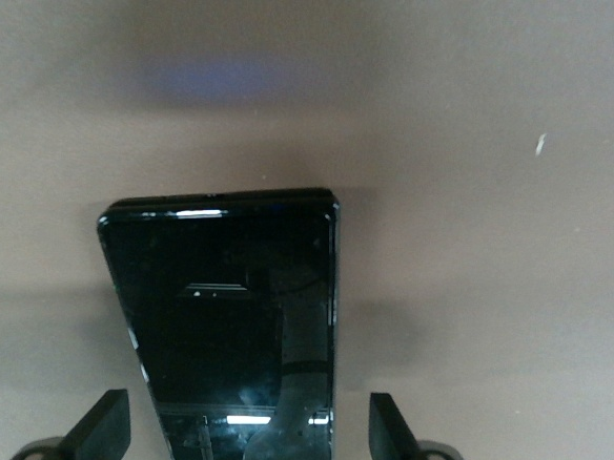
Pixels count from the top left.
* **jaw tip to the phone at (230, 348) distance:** 3.6 cm.
